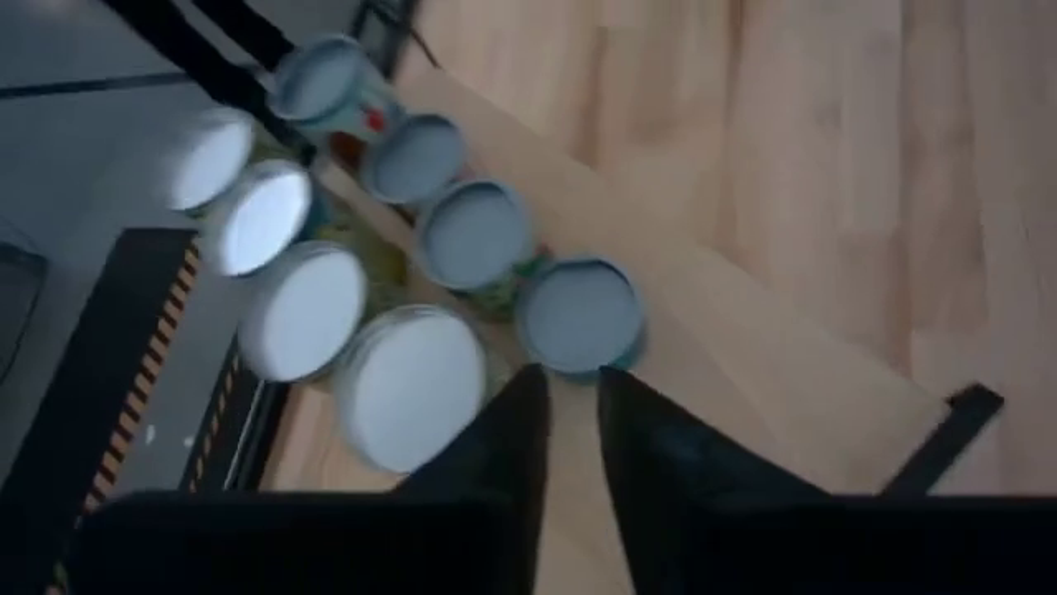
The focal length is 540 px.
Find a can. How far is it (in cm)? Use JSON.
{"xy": [479, 250], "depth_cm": 27.3}
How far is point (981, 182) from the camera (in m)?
0.40
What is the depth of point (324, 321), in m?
0.23
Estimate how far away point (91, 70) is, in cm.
257.0
